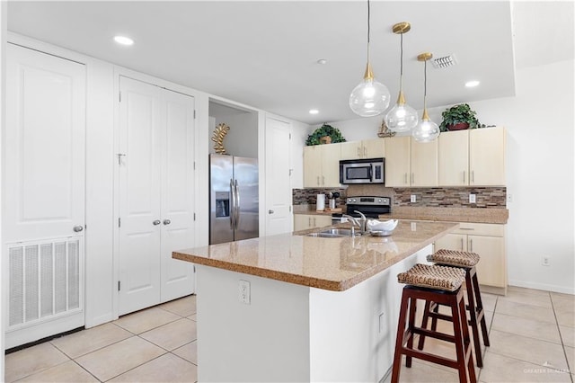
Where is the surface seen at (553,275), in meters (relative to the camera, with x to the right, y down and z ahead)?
(3.19, 1.00, 3.97)

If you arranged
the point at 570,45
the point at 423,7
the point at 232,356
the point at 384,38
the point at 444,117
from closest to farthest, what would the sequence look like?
the point at 232,356 < the point at 423,7 < the point at 384,38 < the point at 570,45 < the point at 444,117

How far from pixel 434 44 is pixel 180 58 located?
2.19 meters

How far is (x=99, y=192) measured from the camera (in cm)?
303

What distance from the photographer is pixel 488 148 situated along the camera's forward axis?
13.2 ft

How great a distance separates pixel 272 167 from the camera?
5082 mm

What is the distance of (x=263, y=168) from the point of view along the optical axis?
4.89 metres

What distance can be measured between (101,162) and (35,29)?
1.11 metres

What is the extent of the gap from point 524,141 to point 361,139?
2.21 meters

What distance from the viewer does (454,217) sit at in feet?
14.6

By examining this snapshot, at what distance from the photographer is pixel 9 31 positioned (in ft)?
8.26

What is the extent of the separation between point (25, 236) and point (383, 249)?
2689 millimetres

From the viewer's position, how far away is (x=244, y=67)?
3.23 meters

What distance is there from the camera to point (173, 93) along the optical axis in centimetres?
366

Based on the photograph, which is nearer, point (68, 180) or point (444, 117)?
point (68, 180)

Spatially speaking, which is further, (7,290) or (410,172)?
(410,172)

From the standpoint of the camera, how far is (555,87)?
3.93m

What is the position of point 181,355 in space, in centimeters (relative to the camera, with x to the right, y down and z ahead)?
(-79, 121, 245)

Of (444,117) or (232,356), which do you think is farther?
(444,117)

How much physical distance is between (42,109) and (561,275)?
5.61 m

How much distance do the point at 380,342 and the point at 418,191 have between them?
321 centimetres

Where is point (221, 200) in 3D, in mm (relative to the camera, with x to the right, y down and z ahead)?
(-830, 107, 4168)

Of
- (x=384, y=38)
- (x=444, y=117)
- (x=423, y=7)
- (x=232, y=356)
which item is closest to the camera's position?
(x=232, y=356)
